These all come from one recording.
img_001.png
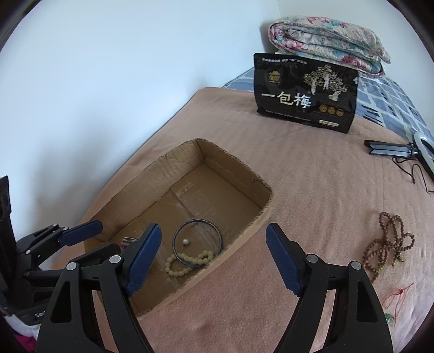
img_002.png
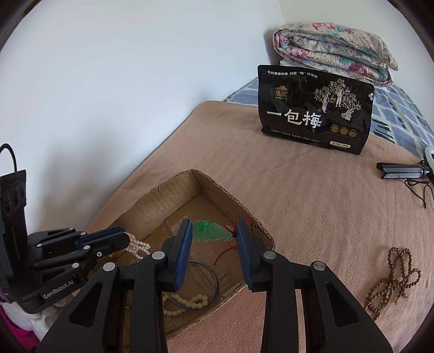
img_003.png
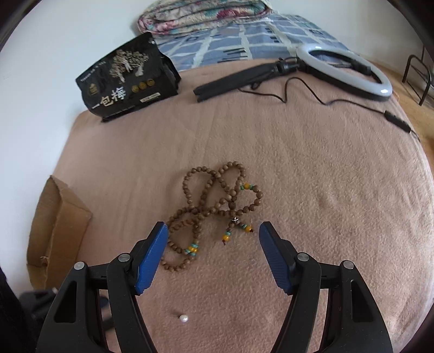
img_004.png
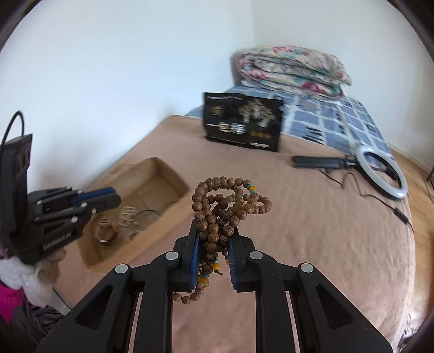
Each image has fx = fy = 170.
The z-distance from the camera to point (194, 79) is seventy-one centimetres.
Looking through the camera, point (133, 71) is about forty-four centimetres away.
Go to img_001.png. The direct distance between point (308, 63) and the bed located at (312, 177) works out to twenty-three centimetres.
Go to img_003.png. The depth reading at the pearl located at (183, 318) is thirteen centimetres.
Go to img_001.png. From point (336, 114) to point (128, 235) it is forty-seven centimetres.
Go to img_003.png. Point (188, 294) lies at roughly fourteen centimetres from the camera.
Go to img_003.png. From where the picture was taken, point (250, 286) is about thirteen centimetres away.
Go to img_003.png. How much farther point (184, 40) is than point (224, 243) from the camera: forty-four centimetres.
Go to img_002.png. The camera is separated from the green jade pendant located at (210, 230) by twelve centimetres.
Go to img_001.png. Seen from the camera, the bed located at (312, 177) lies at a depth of twenty-four centimetres.
